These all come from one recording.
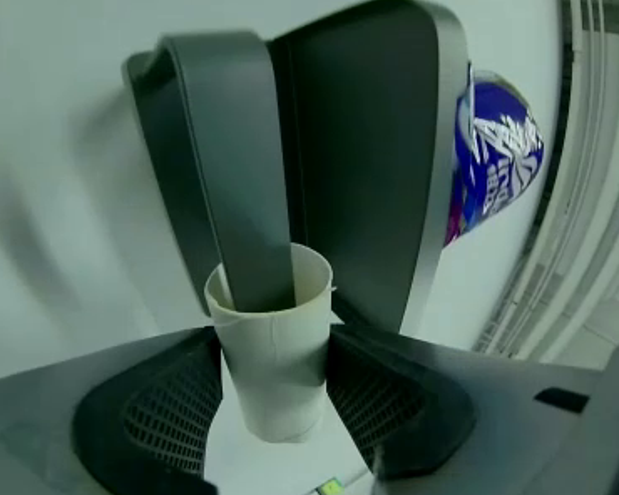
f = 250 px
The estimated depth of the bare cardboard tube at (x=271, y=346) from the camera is 7 cm.
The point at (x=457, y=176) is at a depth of 9 cm.
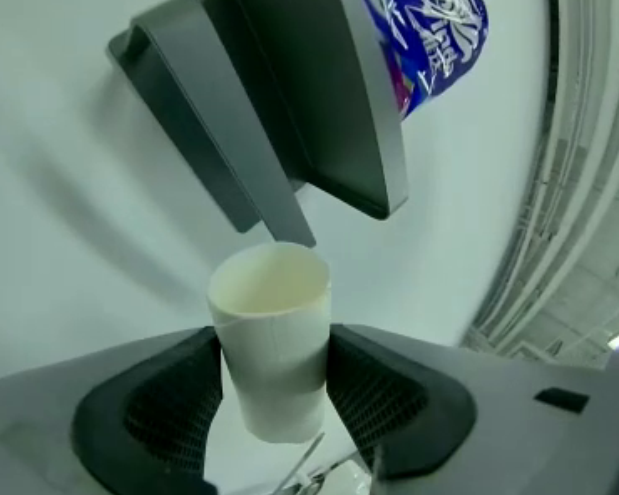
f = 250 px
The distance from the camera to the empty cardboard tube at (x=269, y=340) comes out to 9 cm.
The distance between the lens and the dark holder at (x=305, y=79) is 12 cm.
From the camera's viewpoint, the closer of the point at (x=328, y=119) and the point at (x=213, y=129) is the point at (x=213, y=129).
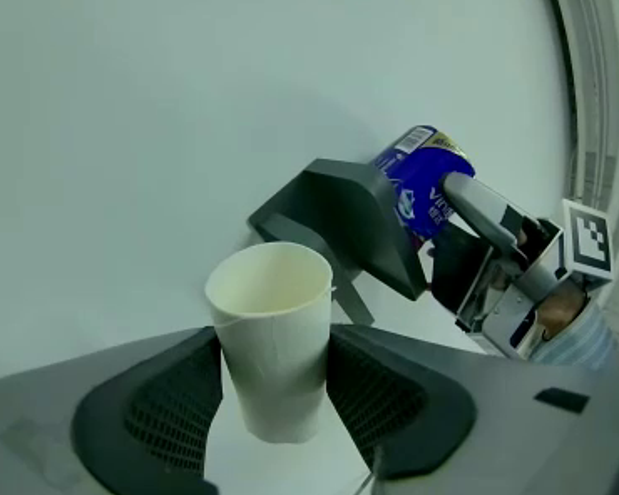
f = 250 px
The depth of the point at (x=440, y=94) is 33 cm.
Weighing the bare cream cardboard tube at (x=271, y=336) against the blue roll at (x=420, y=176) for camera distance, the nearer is the bare cream cardboard tube.
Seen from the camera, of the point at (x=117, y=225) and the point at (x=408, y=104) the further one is the point at (x=408, y=104).
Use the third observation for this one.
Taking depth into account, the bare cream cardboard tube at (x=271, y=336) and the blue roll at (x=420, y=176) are 20 cm apart.
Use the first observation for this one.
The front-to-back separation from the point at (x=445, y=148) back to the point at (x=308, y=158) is 6 cm.
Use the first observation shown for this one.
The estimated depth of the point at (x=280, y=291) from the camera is 8 cm.
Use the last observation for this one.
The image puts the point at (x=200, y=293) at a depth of 24 cm.
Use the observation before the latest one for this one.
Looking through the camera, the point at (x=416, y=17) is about 9 cm away.
